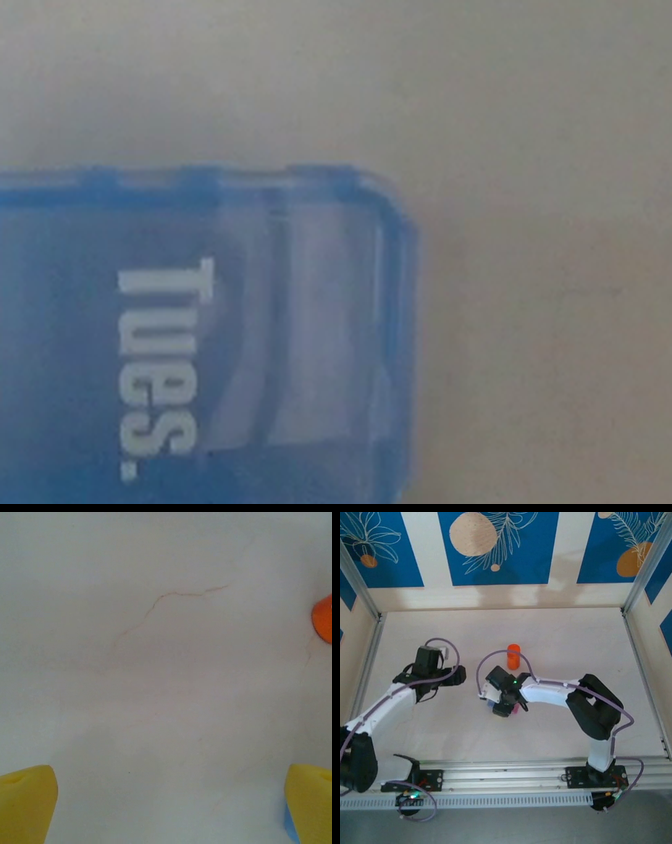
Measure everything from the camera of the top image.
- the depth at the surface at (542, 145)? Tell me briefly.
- Estimated at 10.8 cm.
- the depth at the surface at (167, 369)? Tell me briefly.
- Estimated at 7.9 cm.
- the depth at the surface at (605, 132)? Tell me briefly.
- Estimated at 11.0 cm.
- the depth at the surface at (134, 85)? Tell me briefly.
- Estimated at 9.5 cm.
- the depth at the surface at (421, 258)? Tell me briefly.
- Estimated at 10.3 cm.
